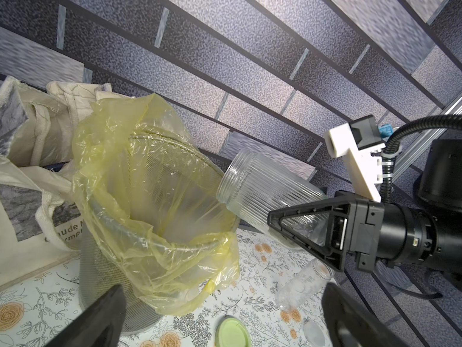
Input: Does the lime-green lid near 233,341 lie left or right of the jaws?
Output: Pretty sure it's right.
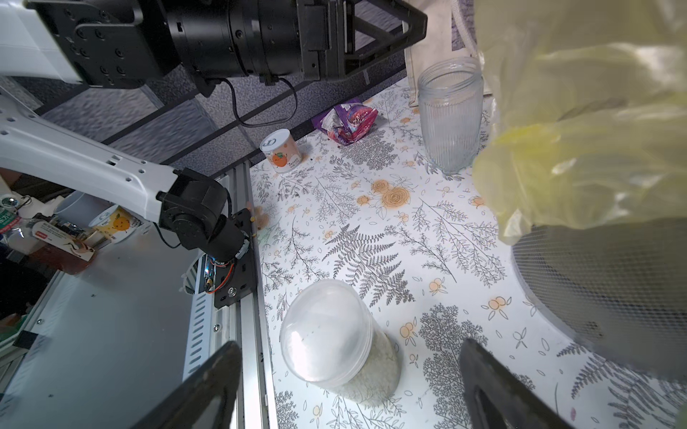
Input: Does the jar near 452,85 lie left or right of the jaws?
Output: Pretty sure it's right.
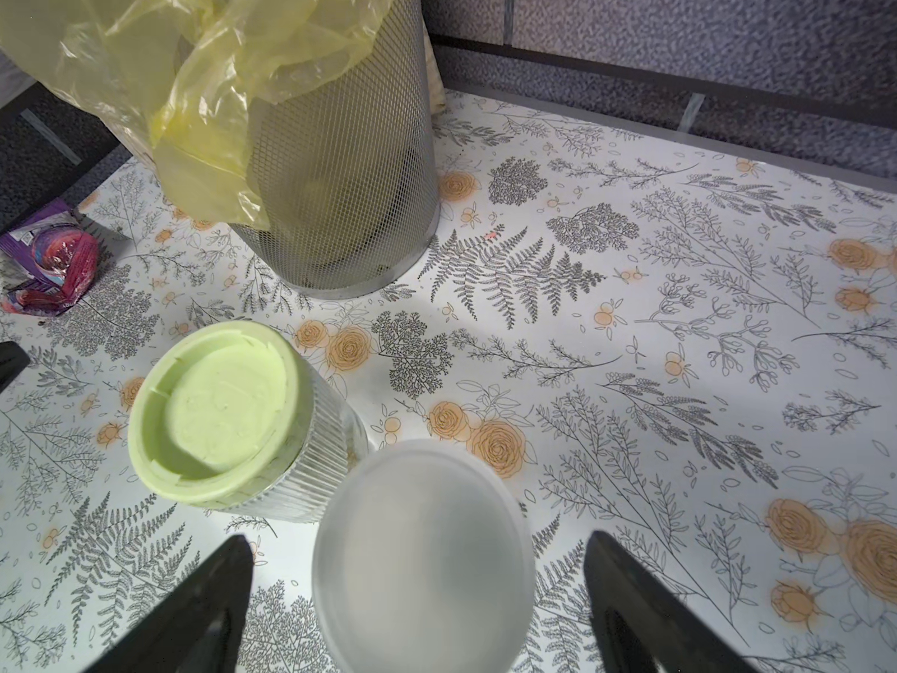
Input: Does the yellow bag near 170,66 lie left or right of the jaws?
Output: Pretty sure it's left.
